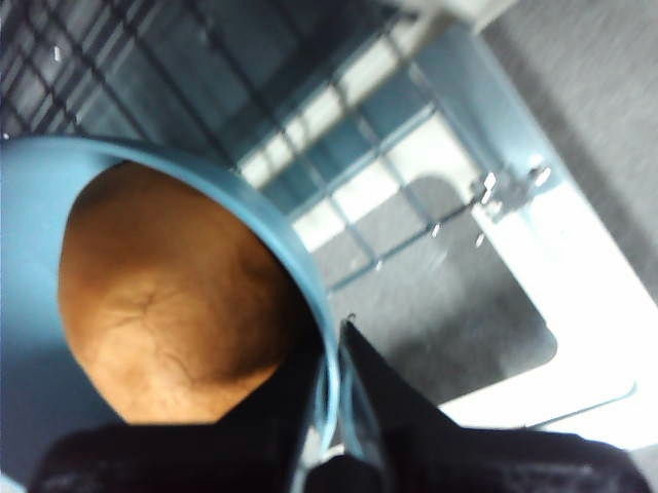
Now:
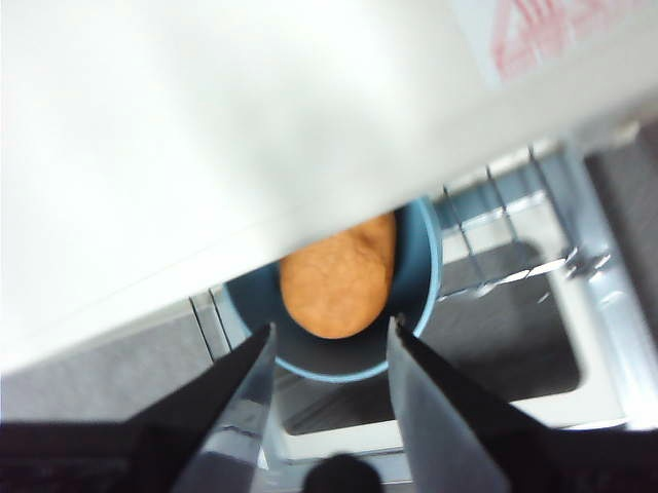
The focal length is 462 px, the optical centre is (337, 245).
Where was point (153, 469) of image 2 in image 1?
on the gripper
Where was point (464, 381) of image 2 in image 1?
on the gripper
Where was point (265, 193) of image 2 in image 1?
out of view
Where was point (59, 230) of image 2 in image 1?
out of view
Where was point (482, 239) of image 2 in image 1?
[373, 191]
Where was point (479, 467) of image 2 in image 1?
on the gripper
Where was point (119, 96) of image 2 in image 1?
out of view
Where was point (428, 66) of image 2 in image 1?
out of view
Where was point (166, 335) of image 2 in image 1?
hidden
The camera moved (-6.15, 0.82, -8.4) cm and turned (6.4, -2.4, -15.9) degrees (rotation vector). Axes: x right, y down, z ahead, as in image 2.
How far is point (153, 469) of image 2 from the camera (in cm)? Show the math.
Same point in image 1: it moves with the camera, so can't triangulate
Depth by eye ~ 5.8 cm
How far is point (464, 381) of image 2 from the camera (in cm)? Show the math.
Same point in image 1: it moves with the camera, so can't triangulate
Depth by eye ~ 9.8 cm
